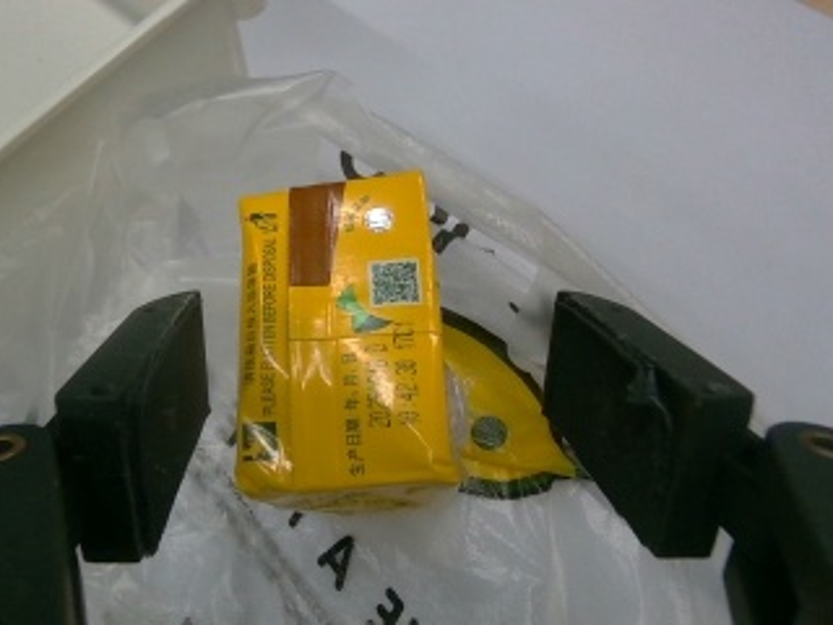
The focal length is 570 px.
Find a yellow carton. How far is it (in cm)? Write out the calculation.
Location: (344, 423)
Edge pixels: (239, 357), (441, 335)
Size in the image = √((441 − 239)² + (357 − 335)²) = 203 px
Real size ≈ 3.2 cm
Distance = focal length × real size ÷ size in the image = 570 × 3.2 ÷ 203 = 9.0 cm
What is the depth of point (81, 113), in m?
0.186
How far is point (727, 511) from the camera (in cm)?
6.8
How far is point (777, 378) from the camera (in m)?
0.194
